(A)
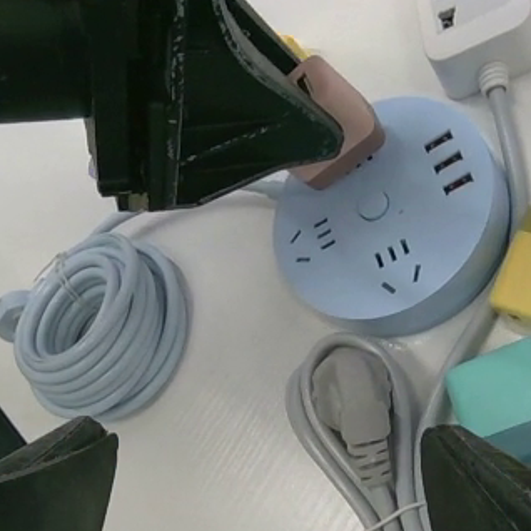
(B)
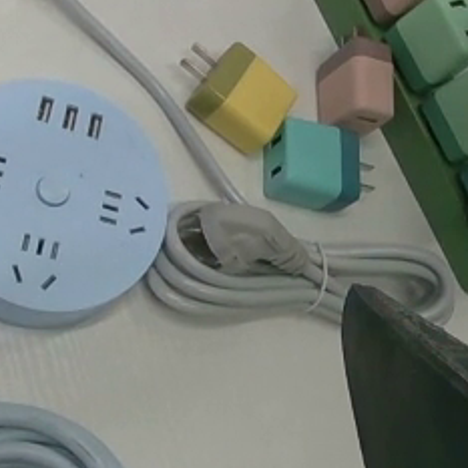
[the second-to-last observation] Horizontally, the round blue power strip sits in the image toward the right.
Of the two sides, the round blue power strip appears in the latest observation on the left.
